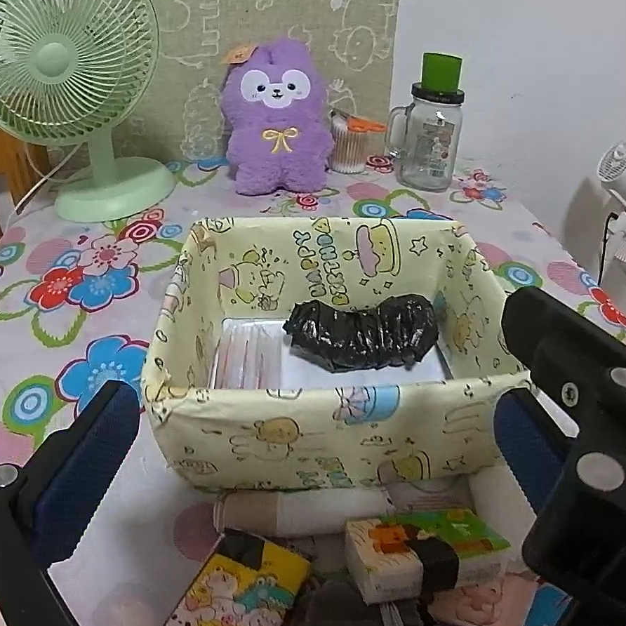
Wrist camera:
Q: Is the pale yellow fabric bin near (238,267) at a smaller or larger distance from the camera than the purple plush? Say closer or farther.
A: closer
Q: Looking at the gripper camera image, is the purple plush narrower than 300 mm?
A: yes
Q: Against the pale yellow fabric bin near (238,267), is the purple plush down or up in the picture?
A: up
